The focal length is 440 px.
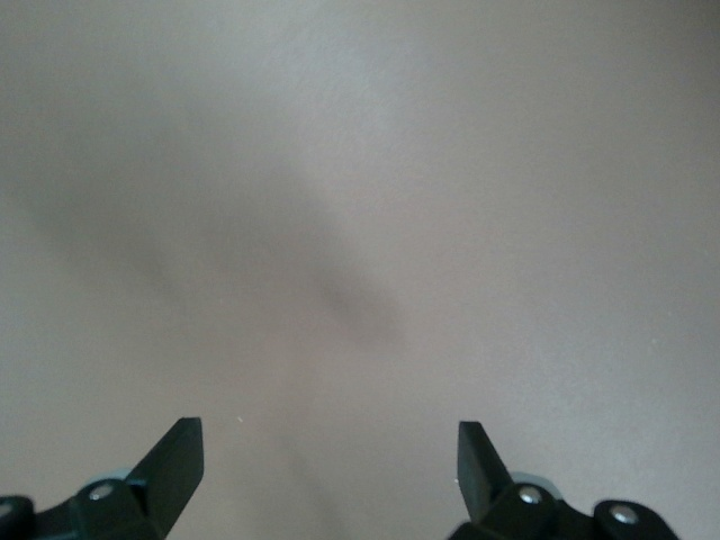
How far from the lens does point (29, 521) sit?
0.327ft

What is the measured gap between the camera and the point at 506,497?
10.3cm

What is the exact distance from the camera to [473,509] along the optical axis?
126 mm

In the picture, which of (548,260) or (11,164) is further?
(11,164)

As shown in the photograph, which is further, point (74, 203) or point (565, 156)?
point (74, 203)

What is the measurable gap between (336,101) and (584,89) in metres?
0.131

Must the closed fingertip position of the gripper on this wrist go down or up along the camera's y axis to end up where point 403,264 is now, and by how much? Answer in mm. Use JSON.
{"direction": "up", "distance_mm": 63}

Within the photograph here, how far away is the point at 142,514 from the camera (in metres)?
0.099

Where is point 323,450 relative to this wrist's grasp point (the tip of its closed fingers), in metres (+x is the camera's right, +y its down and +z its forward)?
(-0.011, 0.040, 0.079)

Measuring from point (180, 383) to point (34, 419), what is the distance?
94 mm

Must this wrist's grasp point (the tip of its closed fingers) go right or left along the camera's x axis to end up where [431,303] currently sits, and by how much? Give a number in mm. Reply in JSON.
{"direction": "right", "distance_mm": 48}

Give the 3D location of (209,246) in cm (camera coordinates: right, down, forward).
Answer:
(-8.6, -1.4, 24.5)

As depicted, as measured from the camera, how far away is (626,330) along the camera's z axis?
22.9 centimetres

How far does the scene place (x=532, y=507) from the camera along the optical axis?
9.9 cm

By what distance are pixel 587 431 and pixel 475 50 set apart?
0.700 feet

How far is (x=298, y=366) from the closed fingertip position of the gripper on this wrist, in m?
0.083

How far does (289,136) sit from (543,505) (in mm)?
207

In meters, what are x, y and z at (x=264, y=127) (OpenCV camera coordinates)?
(-0.054, -0.080, 0.241)

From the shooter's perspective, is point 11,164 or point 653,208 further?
point 11,164

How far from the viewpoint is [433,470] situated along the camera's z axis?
0.238 metres

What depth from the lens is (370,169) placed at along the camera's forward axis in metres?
0.237

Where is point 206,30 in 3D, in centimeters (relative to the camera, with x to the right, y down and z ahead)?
(-8.8, -13.5, 24.2)

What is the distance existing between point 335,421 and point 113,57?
0.795 ft

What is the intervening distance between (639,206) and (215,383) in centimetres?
25.0

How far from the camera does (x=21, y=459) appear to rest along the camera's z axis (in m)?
0.256
